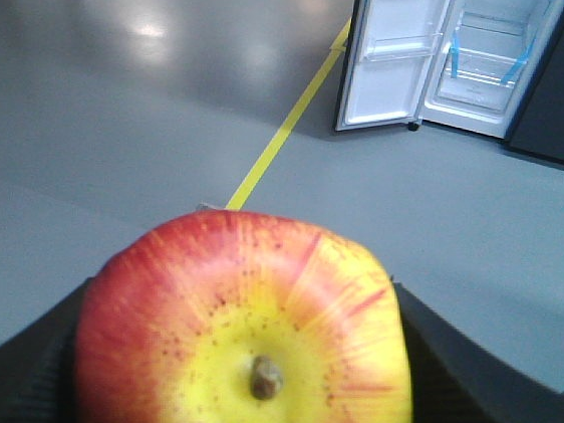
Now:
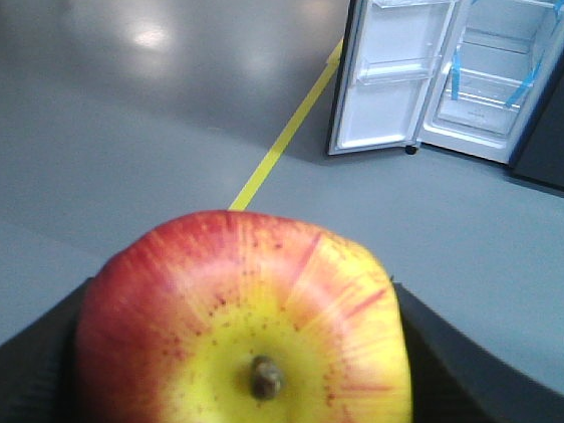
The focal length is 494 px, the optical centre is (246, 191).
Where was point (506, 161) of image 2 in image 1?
[502, 135]
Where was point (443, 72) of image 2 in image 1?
[443, 52]
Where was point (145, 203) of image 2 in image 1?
[163, 176]
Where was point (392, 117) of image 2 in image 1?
[396, 93]
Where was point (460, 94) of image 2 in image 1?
[459, 73]
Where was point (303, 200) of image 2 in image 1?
[313, 172]
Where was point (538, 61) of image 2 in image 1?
[531, 40]
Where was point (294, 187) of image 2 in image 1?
[304, 161]
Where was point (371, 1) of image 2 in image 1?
out of view
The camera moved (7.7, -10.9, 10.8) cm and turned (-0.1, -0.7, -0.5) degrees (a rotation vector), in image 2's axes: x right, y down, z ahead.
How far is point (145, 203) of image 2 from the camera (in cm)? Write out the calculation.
Match in image 1: (163, 176)
Lens distortion: small
Corrected for the turn = (163, 176) rotated by (0.1, 0.7, 0.5) degrees = (169, 174)
Disparity in y = 174 - 203 = -29 px
Pixels from centre = 174 - 191 = -17 px
Depth = (focal length · move down - pixels from centre · move ahead) / disparity = (494 · (-10.9) - (-17) · 10.8) / (-29) = (-5384.6 - (-183.6)) / (-29) = -5201 / (-29) = 179.3 cm
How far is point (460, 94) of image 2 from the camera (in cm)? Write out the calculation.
Match in image 1: (459, 73)
Lens distortion: small
Corrected for the turn = (459, 73) rotated by (0.1, 0.7, 0.5) degrees = (467, 73)
Disparity in y = 73 - 94 = -21 px
Pixels from centre = 73 - 191 = -118 px
Depth = (focal length · move down - pixels from centre · move ahead) / disparity = (494 · (-10.9) - (-118) · 10.8) / (-21) = (-5384.6 - (-1274.4)) / (-21) = -4110.2 / (-21) = 195.7 cm
